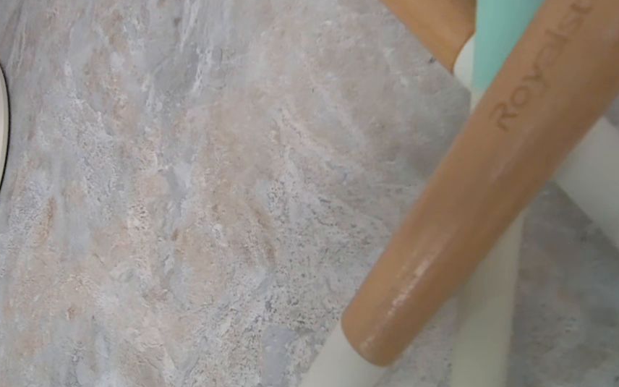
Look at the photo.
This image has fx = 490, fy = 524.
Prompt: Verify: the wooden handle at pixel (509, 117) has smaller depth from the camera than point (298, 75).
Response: yep

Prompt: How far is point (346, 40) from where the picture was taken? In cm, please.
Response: approximately 17.3 cm

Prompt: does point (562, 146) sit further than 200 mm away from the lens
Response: nope

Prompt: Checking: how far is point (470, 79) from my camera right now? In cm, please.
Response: approximately 13.0 cm

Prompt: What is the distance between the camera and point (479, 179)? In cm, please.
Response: approximately 10.3 cm

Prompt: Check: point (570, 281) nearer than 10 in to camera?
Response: yep

